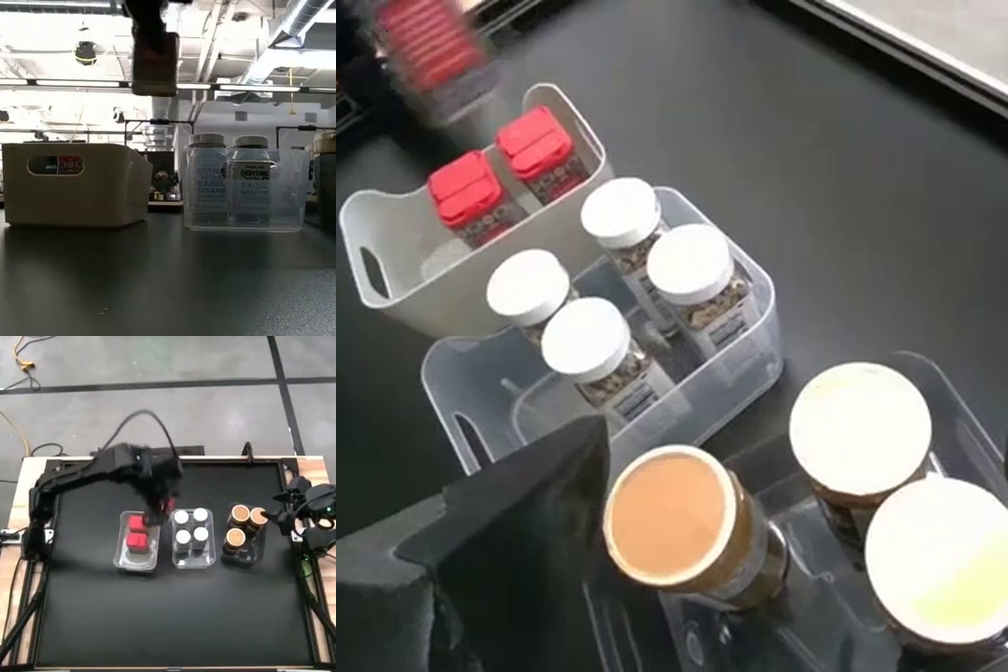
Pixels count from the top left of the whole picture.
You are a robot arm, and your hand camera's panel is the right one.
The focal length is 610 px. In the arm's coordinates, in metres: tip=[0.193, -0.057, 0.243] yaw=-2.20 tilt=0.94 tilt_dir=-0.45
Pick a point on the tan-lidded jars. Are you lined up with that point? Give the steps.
Tan-lidded jars: pixel (859, 428)
Where the gripper would land if lowered straight down: (867, 576)
Gap right in the image ≈ 0.003 m
Gap up in the image ≈ 0.058 m
Image right, in the arm's axes = (cos(yaw), sin(yaw)) = (cos(-2.20), sin(-2.20)) = (-0.589, -0.808)
Image up, in the arm's axes = (-sin(yaw), cos(yaw)) = (0.808, -0.589)
Move = gap right × image right + gap up × image up = 0.003 × (-0.589, -0.808) + 0.058 × (0.808, -0.589) = (0.045, -0.037) m
New position = tip + move = (0.193, -0.057) + (0.045, -0.037) = (0.238, -0.094) m
Distance to move = √(0.045² + (-0.037)²) = 0.058 m
Lined up (within 0.02 m)? 0.058 ≥ 0.02, so no
